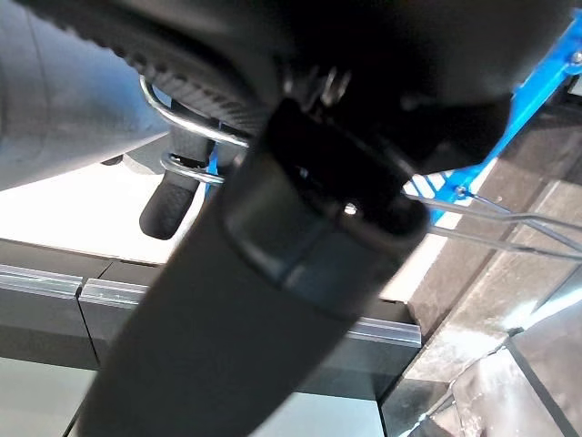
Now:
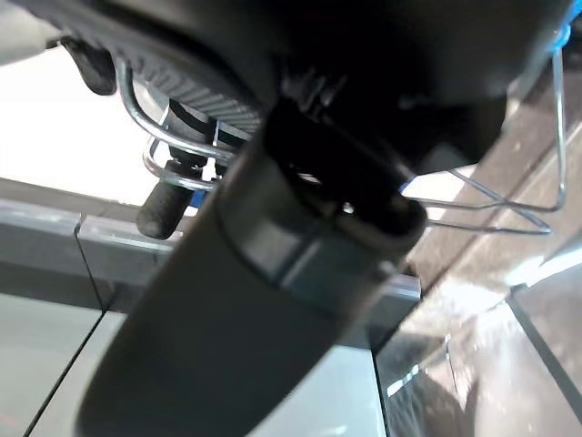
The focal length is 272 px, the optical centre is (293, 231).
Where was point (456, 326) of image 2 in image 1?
[459, 371]
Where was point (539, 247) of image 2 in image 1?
[531, 292]
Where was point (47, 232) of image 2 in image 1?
[48, 296]
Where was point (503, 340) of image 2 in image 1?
[506, 384]
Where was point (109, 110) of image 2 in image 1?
[113, 179]
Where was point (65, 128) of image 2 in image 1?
[69, 196]
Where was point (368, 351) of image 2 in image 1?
[374, 402]
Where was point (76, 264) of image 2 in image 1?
[76, 326]
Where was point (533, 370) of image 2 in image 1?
[538, 417]
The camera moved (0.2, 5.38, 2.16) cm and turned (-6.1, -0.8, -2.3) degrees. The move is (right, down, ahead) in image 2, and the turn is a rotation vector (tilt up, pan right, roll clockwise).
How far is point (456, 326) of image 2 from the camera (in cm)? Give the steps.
Match in image 1: (459, 371)
Lens distortion: small
Without the rotation = (459, 371) rotated by (6.1, 0.8, 2.3) degrees = (451, 343)
Disparity in y = 343 − 326 = 17 px
Pixels from centre = 343 − 231 = 112 px
Depth = (focal length × move down − pixels from centre × move ahead) / disparity = (272 × 5.38 − 112 × 2.16) / 17 = (1463.36 − 241.92) / 17 = 1221.44 / 17 = 71.8 cm
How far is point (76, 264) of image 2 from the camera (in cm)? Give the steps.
Match in image 1: (76, 326)
Lens distortion: small
Without the rotation = (76, 326) rotated by (6.1, 0.8, 2.3) degrees = (85, 285)
Disparity in y = 285 − 264 = 21 px
Pixels from centre = 285 − 231 = 54 px
Depth = (focal length × move down − pixels from centre × move ahead) / disparity = (272 × 5.38 − 54 × 2.16) / 21 = (1463.36 − 116.64) / 21 = 1346.72 / 21 = 64.1 cm
